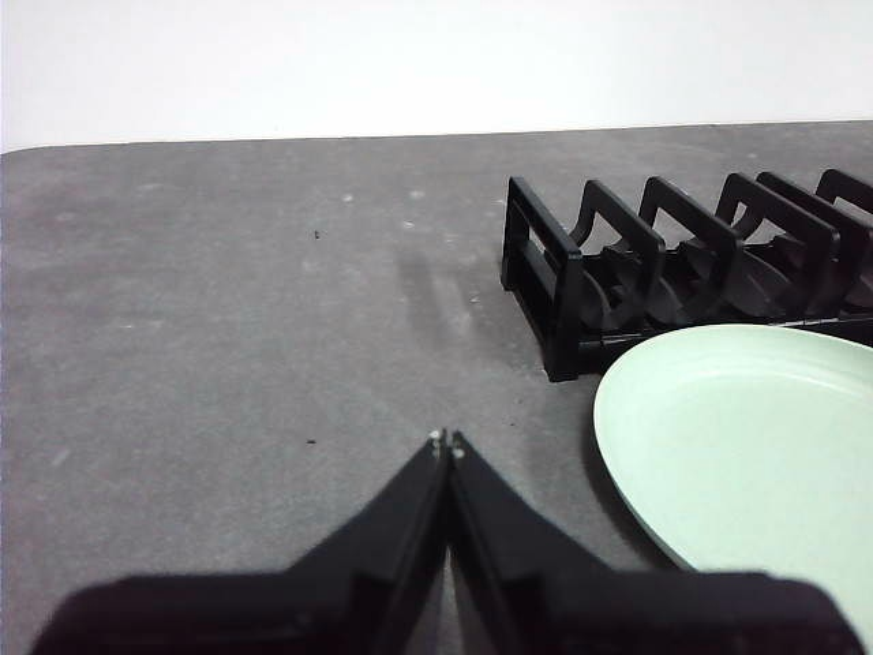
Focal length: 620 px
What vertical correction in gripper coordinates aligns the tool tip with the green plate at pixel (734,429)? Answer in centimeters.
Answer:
Down: 8.6 cm.
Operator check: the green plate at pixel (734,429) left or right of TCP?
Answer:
Right.
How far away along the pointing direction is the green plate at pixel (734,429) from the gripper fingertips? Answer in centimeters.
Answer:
Approximately 16.2 cm.
